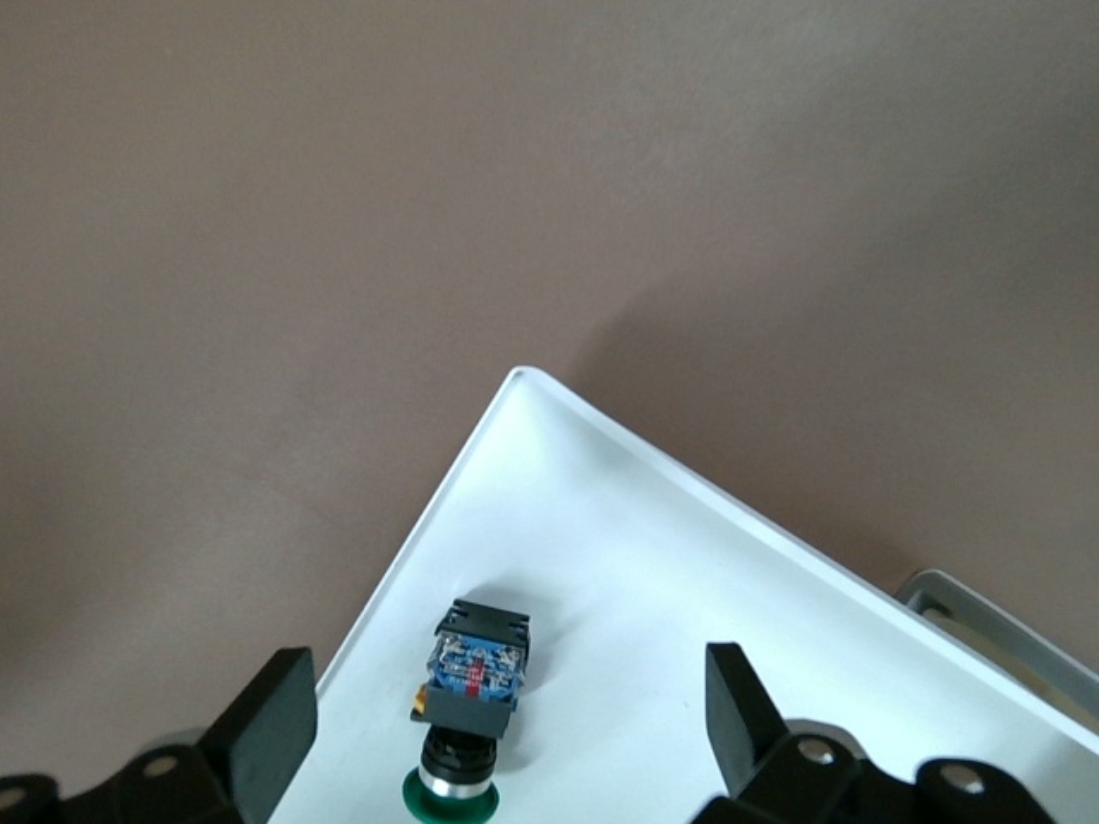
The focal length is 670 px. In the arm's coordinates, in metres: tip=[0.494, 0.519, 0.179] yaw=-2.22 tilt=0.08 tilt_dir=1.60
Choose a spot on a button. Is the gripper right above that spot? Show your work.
Button: at (473, 678)
Spot straight below the gripper: (540, 520)
Error right in the image ≈ -0.024 m
Error up in the image ≈ -0.052 m
Image right, in the arm's axes = (cos(yaw), sin(yaw)) = (cos(-2.22), sin(-2.22)) = (-0.605, -0.797)
Image up, in the arm's axes = (-sin(yaw), cos(yaw)) = (0.797, -0.605)
Move = error right × image right + error up × image up = -0.024 × (-0.605, -0.797) + (-0.052) × (0.797, -0.605) = (-0.027, 0.051) m
Goal = tip + move = (0.494, 0.519) + (-0.027, 0.051) = (0.467, 0.570) m
Distance to move = √((-0.027)² + 0.051²) = 0.058 m
Lined up (within 0.02 m)? 0.058 ≥ 0.02, so no
